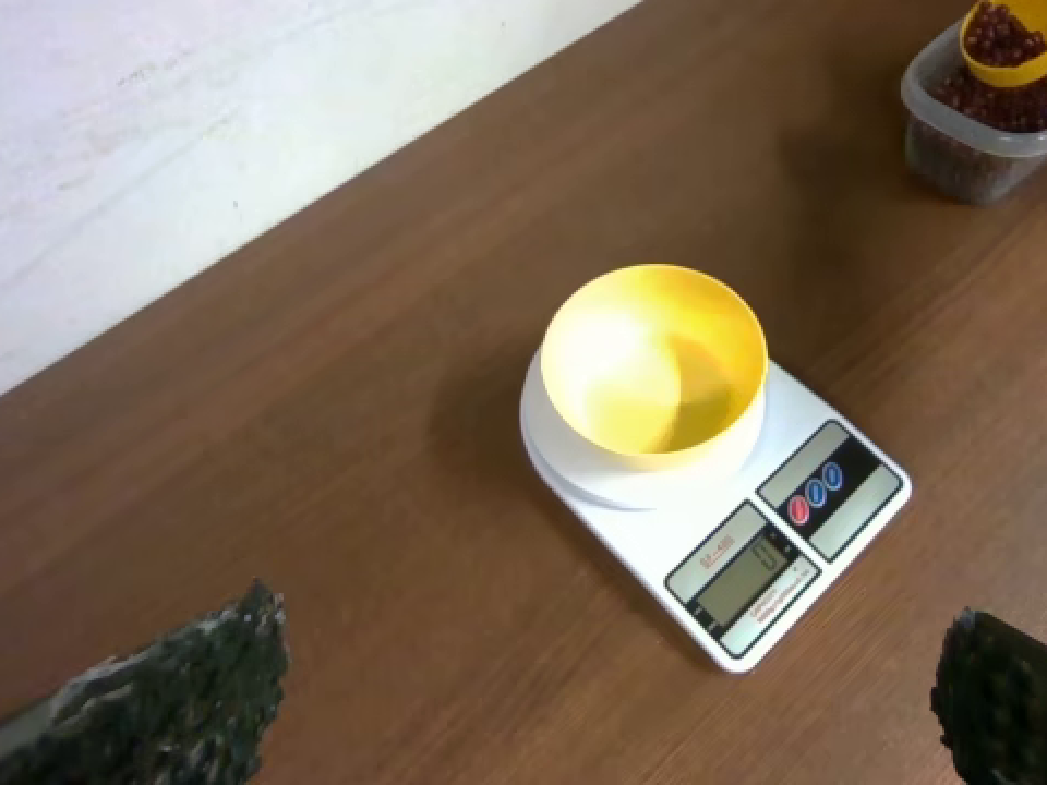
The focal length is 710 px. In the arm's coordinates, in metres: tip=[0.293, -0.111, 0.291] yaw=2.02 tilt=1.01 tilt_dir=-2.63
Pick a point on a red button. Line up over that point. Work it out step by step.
Red button: pixel (799, 509)
Spot straight below the gripper: (679, 774)
Gap right in the picture ≈ 0.071 m
Gap up in the picture ≈ 0.130 m
Picture right, in the arm's axes = (cos(yaw), sin(yaw)) = (cos(2.02), sin(2.02)) = (-0.434, 0.901)
Picture up, in the arm's axes = (-sin(yaw), cos(yaw)) = (-0.901, -0.434)
Move = gap right × picture right + gap up × picture up = 0.071 × (-0.434, 0.901) + 0.130 × (-0.901, -0.434) = (-0.148, 0.008) m
Target = tip + move = (0.293, -0.111) + (-0.148, 0.008) = (0.145, -0.103) m
Length of the move = √((-0.148)² + 0.008²) = 0.148 m
Lined up already (within 0.02 m)? 0.148 ≥ 0.02, so no
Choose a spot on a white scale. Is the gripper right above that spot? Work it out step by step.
White scale: pixel (736, 533)
Spot straight below the gripper: (679, 774)
Gap right in the picture ≈ 0.035 m
Gap up in the picture ≈ 0.116 m
Picture right, in the arm's axes = (cos(yaw), sin(yaw)) = (cos(2.02), sin(2.02)) = (-0.434, 0.901)
Picture up, in the arm's axes = (-sin(yaw), cos(yaw)) = (-0.901, -0.434)
Move = gap right × picture right + gap up × picture up = 0.035 × (-0.434, 0.901) + 0.116 × (-0.901, -0.434) = (-0.120, -0.019) m
Target = tip + move = (0.293, -0.111) + (-0.120, -0.019) = (0.173, -0.130) m
Length of the move = √((-0.120)² + (-0.019)²) = 0.121 m
Lined up (within 0.02 m)? 0.121 ≥ 0.02, so no
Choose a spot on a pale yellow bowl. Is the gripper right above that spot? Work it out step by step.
Pale yellow bowl: pixel (653, 356)
Spot straight below the gripper: (679, 774)
Gap right in the picture ≈ -0.009 m
Gap up in the picture ≈ 0.219 m
Picture right, in the arm's axes = (cos(yaw), sin(yaw)) = (cos(2.02), sin(2.02)) = (-0.434, 0.901)
Picture up, in the arm's axes = (-sin(yaw), cos(yaw)) = (-0.901, -0.434)
Move = gap right × picture right + gap up × picture up = -0.009 × (-0.434, 0.901) + 0.219 × (-0.901, -0.434) = (-0.193, -0.103) m
Target = tip + move = (0.293, -0.111) + (-0.193, -0.103) = (0.100, -0.214) m
Length of the move = √((-0.193)² + (-0.103)²) = 0.219 m
Lined up (within 0.02 m)? 0.219 ≥ 0.02, so no
